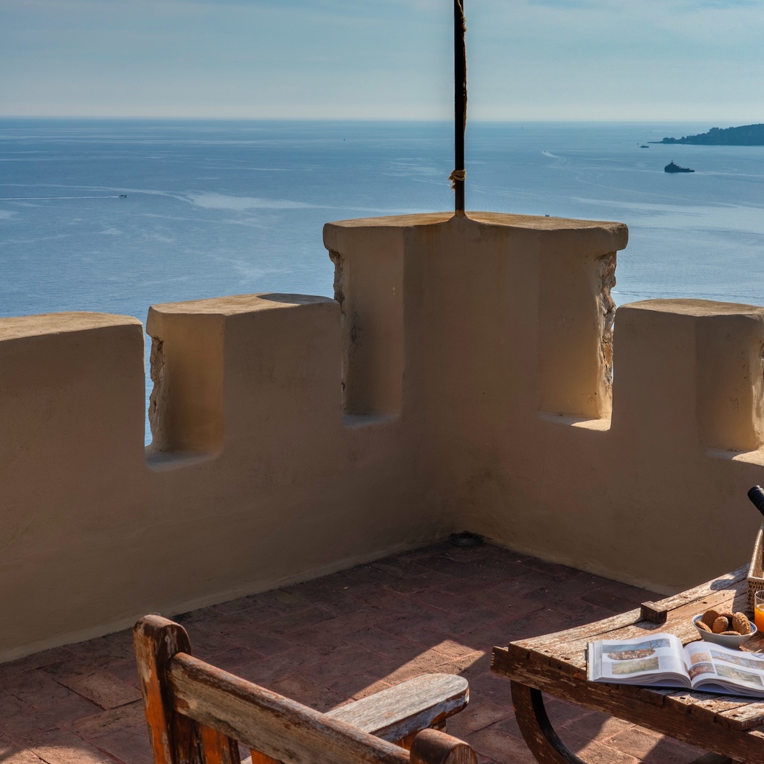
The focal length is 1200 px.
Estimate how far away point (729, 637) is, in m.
3.11
